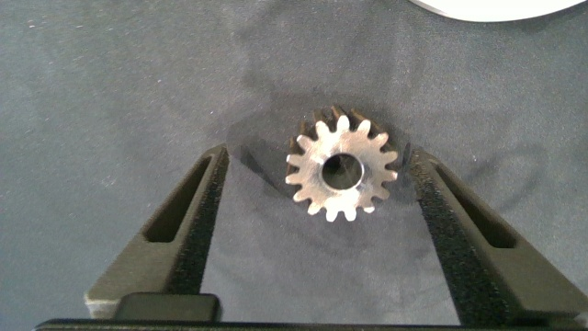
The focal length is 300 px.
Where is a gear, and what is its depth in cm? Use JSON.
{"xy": [344, 176], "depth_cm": 11.1}
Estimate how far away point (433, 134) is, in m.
0.131
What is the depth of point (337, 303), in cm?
16.6
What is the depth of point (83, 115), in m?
0.129
